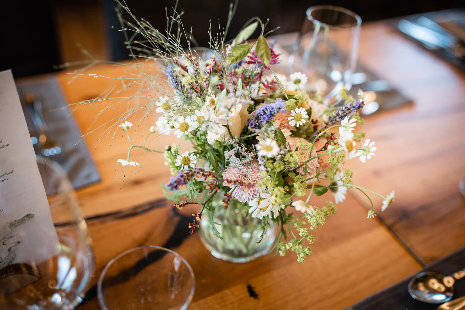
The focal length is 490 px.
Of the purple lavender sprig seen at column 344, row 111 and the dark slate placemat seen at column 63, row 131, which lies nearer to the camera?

That would be the purple lavender sprig.

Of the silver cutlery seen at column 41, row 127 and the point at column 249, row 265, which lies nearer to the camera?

That would be the point at column 249, row 265.

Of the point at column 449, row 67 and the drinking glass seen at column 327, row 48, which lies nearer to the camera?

That would be the drinking glass seen at column 327, row 48.

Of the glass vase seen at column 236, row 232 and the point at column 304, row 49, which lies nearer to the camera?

That would be the glass vase seen at column 236, row 232.

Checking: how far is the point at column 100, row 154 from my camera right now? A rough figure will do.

Maybe 66 cm.

